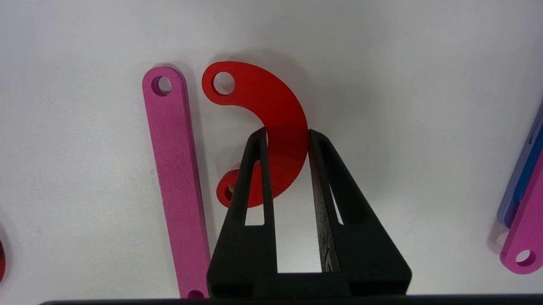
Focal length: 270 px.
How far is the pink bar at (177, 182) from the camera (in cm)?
13.5
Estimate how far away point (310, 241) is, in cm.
14.8
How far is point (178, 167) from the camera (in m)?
0.133
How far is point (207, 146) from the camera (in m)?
0.136
